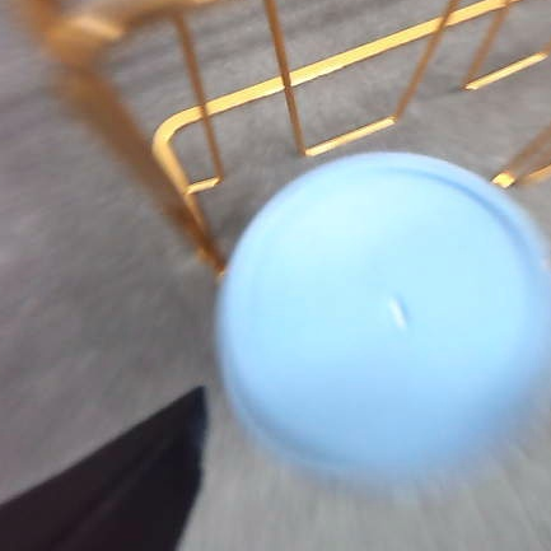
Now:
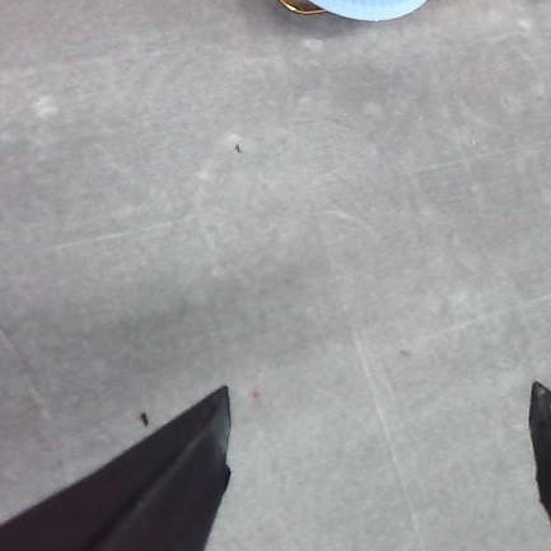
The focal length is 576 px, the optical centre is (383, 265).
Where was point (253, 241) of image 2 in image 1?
out of view
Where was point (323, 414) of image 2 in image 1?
out of view
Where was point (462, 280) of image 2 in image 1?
out of view
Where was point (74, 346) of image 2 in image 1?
out of view
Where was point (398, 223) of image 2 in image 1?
out of view
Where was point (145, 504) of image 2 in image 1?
on the gripper
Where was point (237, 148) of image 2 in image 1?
out of view
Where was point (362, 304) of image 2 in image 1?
out of view
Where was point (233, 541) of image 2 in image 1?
out of view
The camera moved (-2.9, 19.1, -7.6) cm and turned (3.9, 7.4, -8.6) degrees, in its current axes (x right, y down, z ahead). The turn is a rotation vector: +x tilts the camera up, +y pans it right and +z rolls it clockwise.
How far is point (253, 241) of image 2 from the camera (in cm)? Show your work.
Match in image 1: out of view, so can't triangulate
Depth ≈ 26.4 cm
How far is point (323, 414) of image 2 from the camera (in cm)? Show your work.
Match in image 1: out of view, so can't triangulate
Depth ≈ 25.4 cm
